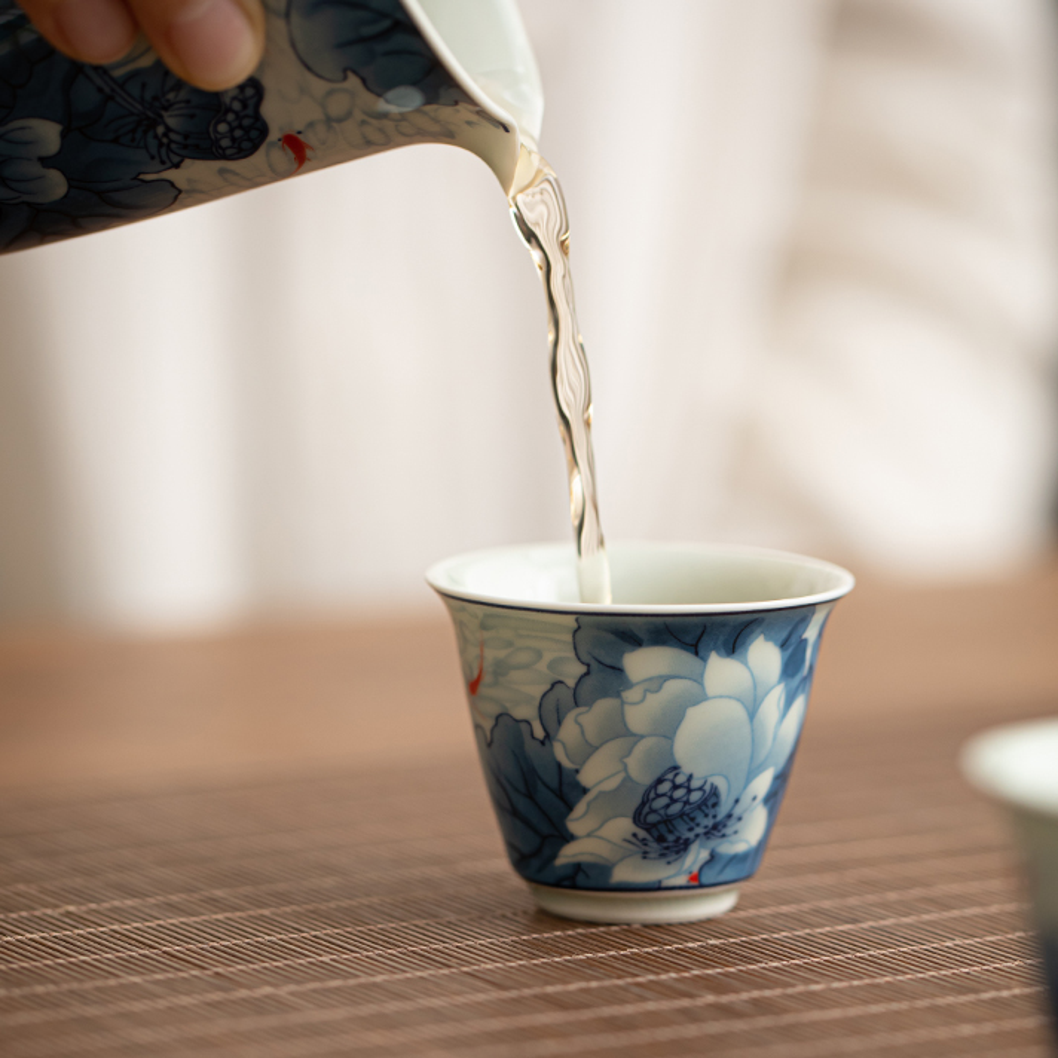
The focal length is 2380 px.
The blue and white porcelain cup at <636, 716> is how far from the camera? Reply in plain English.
The depth is 0.358 metres.

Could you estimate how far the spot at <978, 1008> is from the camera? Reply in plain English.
The spot at <978, 1008> sits about 0.328 metres away.

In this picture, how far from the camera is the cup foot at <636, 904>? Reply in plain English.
Roughly 0.366 metres.

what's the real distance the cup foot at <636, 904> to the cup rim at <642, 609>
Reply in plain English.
Approximately 0.048 metres.

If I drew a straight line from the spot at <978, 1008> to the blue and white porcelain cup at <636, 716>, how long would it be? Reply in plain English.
About 0.068 metres.

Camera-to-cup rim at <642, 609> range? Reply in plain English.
It's 0.351 metres away.

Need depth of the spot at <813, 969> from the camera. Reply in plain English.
The spot at <813, 969> sits about 0.342 metres away.

